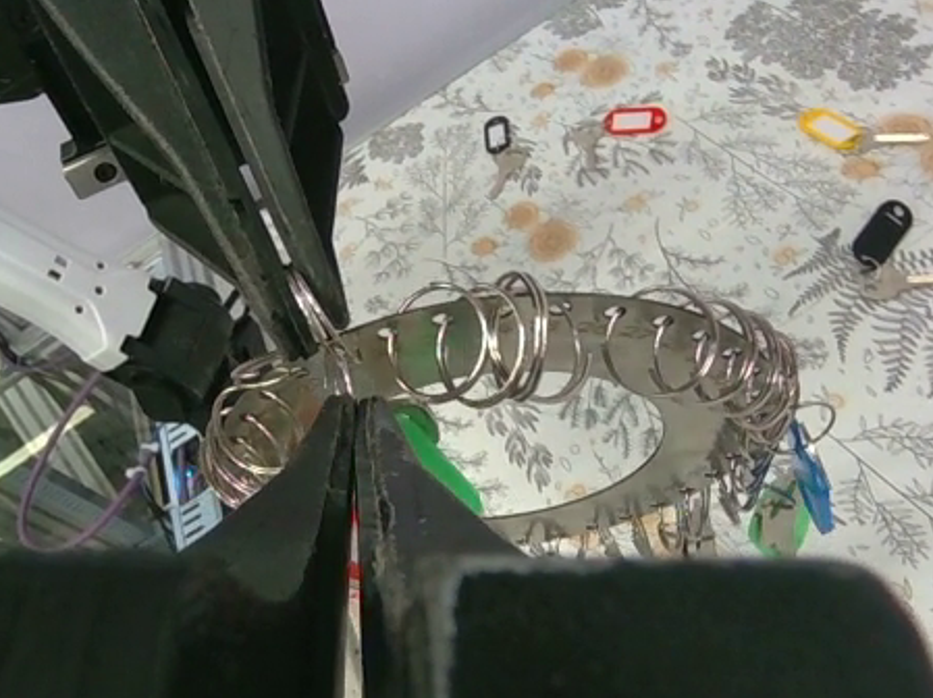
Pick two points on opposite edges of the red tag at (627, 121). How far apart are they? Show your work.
True size: about 4.7 cm
Endpoints: (605, 121), (665, 121)
Size in pixels = 665 - 605 = 60 px
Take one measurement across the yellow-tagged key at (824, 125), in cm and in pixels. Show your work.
True size: about 4.4 cm
Endpoints: (802, 114), (860, 143)
Size in pixels = sqrt((860 - 802)^2 + (143 - 114)^2) = 65 px
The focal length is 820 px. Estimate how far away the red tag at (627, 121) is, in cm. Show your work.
Depth = focal length * true size / size in pixels = 820 * 4.7 / 60 = 64.2 cm
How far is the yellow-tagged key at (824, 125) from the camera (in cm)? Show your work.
Depth = focal length * true size / size in pixels = 820 * 4.4 / 65 = 55.5 cm
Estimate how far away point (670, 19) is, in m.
0.696
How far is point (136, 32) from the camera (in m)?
0.156
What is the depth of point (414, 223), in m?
0.703
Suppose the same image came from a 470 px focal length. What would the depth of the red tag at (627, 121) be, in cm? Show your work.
Depth = focal length * true size / size in pixels = 470 * 4.7 / 60 = 36.8 cm
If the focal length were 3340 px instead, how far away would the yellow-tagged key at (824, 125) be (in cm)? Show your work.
Depth = focal length * true size / size in pixels = 3340 * 4.4 / 65 = 226.1 cm
